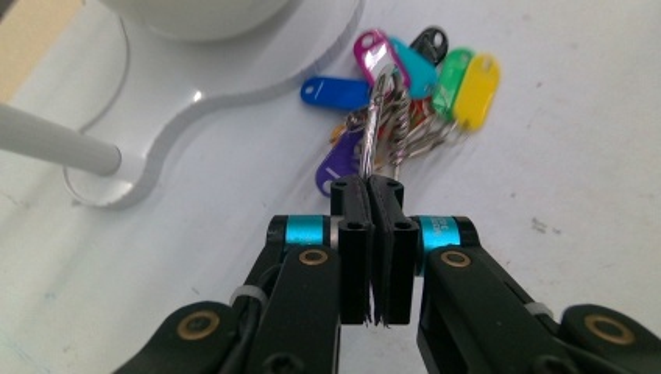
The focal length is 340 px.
What's the distance to the surface at (552,123) from the camera position? around 197 mm
What's the distance to the surface at (175,58) from the camera position? around 216 mm
What's the distance to the surface at (58,25) from the camera position? around 267 mm
What's the distance to the surface at (47,315) from the camera position? around 210 mm
What's the distance to the surface at (491,178) from the camera position? around 195 mm
What's the distance to the surface at (189,22) from the camera position? around 168 mm
Compute the depth of the surface at (549,208) in camera coordinates. around 189 mm
